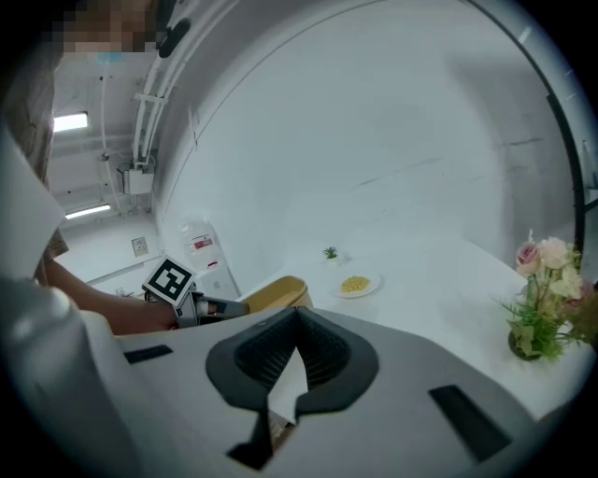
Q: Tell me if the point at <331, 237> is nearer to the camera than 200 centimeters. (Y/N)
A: Y
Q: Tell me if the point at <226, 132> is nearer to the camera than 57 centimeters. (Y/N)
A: N
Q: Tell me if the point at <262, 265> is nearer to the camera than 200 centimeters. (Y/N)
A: Y
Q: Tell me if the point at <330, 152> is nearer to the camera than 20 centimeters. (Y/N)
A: N
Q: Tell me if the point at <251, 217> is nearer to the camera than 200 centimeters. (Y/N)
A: Y
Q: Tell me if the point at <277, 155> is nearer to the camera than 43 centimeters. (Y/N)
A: N
